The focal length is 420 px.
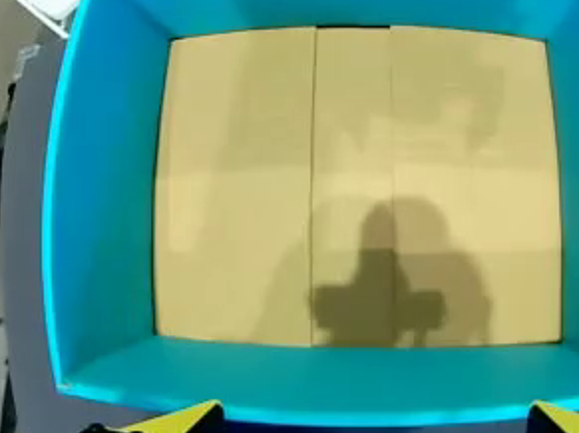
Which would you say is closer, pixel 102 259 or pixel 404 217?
pixel 102 259

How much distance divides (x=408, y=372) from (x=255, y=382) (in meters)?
0.100

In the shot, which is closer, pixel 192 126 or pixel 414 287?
pixel 414 287

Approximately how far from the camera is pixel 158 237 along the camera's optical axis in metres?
0.369

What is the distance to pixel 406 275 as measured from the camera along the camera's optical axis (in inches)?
12.68

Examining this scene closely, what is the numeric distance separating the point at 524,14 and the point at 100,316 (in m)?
0.409

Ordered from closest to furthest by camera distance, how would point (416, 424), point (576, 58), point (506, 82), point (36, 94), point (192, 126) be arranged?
point (416, 424), point (576, 58), point (506, 82), point (192, 126), point (36, 94)

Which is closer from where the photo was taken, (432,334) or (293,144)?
(432,334)

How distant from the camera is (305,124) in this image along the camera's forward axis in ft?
1.145

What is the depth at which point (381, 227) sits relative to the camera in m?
0.330

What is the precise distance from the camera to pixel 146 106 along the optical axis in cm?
35.5

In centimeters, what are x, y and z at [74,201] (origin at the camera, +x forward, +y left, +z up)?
(26.3, 14.9, 1.3)

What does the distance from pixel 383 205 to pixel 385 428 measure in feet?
0.622

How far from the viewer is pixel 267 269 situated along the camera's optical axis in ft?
1.134

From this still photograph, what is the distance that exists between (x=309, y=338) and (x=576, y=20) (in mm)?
339

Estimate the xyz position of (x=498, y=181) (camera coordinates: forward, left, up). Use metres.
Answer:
(0.313, -0.169, 0.031)

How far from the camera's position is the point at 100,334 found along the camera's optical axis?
0.281 metres

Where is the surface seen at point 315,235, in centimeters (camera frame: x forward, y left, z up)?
(34.0, -2.1, -1.5)

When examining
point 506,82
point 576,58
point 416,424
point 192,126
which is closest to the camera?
point 416,424

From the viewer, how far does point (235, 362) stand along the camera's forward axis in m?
0.288

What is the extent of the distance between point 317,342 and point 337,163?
14.7 centimetres

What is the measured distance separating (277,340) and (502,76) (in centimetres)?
29.8

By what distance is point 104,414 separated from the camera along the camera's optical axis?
375mm
